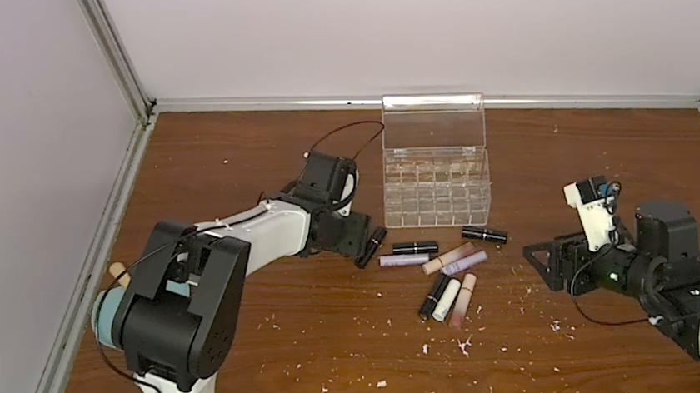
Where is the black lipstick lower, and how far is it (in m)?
(440, 281), 0.970 m
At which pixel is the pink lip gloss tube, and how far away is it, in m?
(465, 297), 0.945 m
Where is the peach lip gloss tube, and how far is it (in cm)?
(432, 266), 98.2 cm
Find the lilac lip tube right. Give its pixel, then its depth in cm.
(474, 259), 99.3 cm
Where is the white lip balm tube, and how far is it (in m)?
(449, 291), 0.954 m
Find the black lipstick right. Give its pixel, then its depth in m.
(469, 231), 1.032 m
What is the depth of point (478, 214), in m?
1.039
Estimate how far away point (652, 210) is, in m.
0.684
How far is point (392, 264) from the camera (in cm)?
98.9
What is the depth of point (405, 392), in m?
0.865
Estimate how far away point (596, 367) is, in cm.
89.5
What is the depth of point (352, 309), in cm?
95.5
